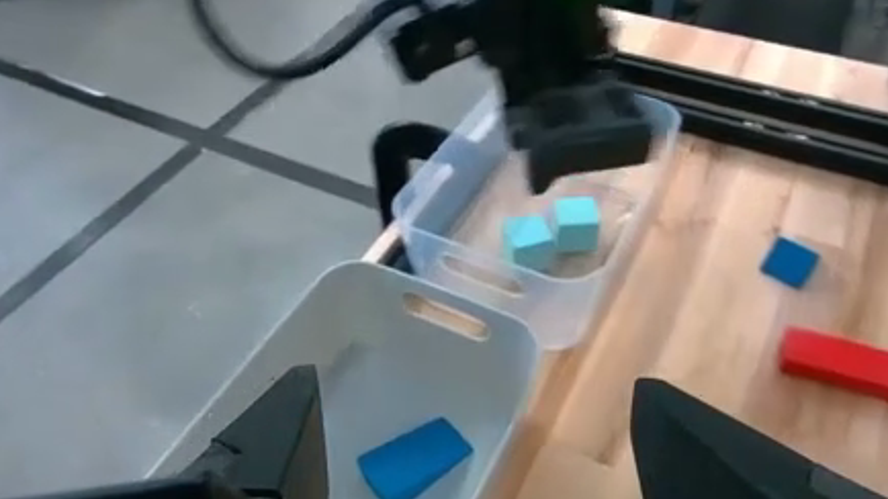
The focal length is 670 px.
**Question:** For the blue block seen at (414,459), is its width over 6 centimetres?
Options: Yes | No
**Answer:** No

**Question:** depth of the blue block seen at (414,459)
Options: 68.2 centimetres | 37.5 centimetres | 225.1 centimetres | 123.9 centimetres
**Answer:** 37.5 centimetres

